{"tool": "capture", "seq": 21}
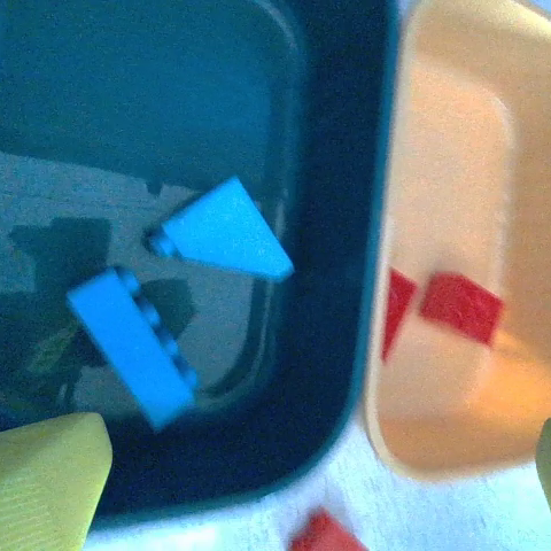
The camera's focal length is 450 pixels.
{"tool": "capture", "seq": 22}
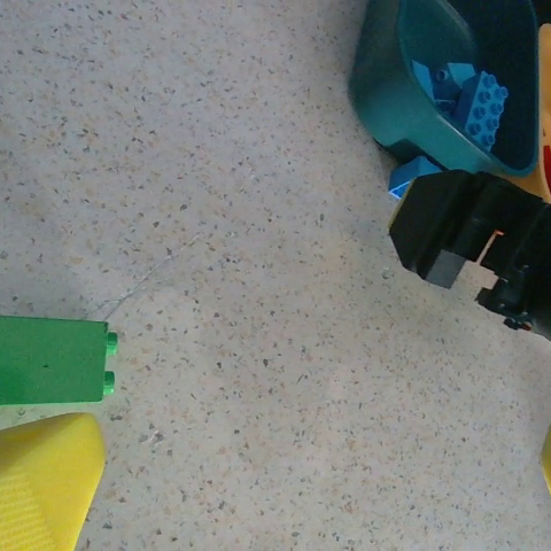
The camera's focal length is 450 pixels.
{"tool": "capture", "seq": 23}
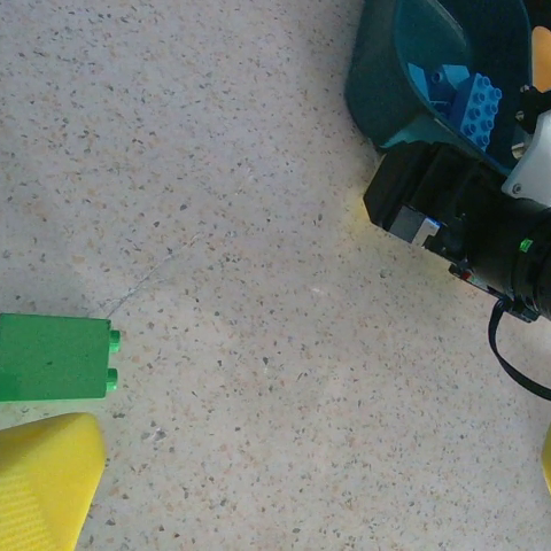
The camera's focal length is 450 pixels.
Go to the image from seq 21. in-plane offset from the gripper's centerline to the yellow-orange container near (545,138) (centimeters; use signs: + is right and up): [+14.6, +2.0]
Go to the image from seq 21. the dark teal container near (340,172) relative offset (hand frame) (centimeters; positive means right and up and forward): [+0.8, +2.1, +13.9]
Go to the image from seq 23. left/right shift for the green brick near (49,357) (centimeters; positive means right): -10.1
